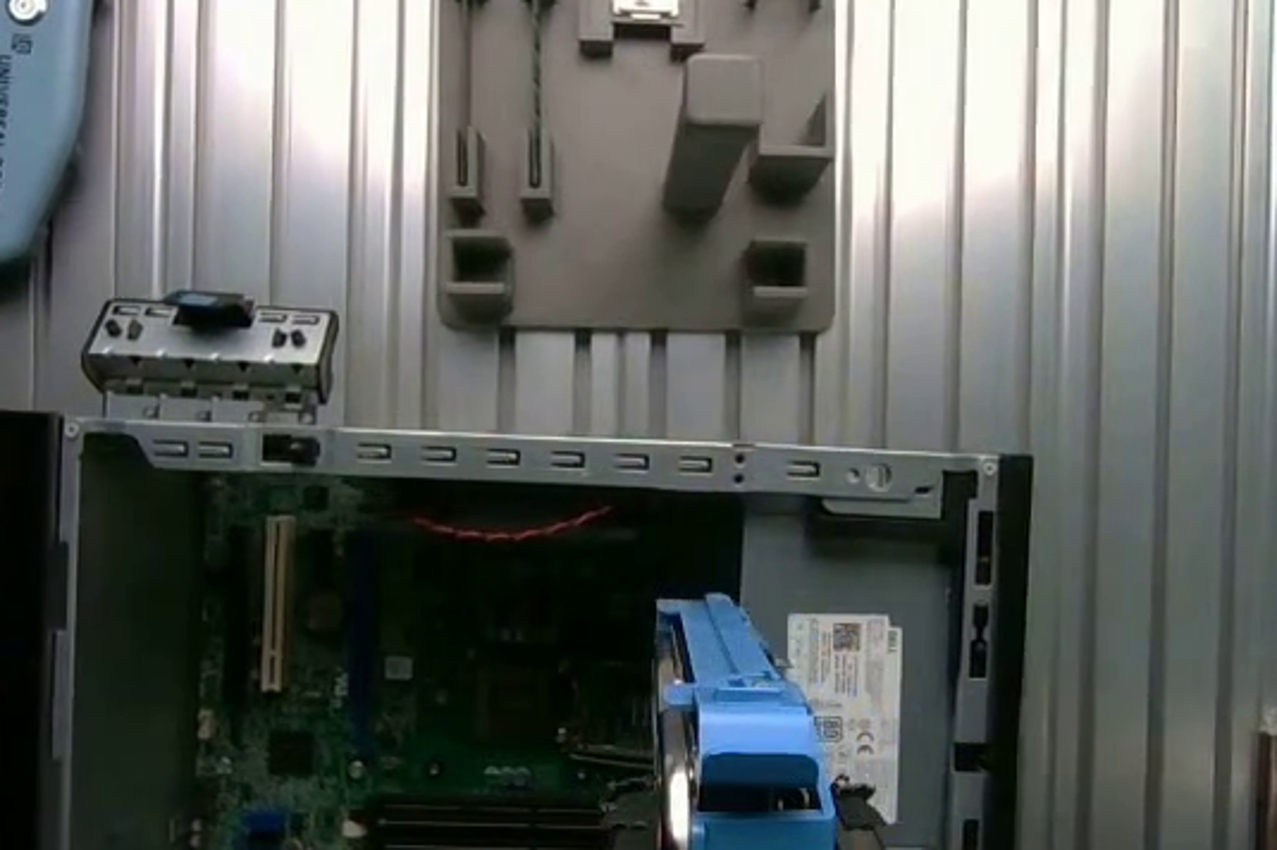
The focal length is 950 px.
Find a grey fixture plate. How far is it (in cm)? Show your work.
Pixel: (638, 122)
Edges: (437, 116), (836, 116)
Span in the image = 836 - 437 = 399 px
Real span ~ 20.1 cm
Distance = focal length * real span / span in the image = 950 * 20.1 / 399 = 47.9 cm
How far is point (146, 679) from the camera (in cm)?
40.7
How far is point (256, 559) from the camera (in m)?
0.47
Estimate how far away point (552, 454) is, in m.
0.32
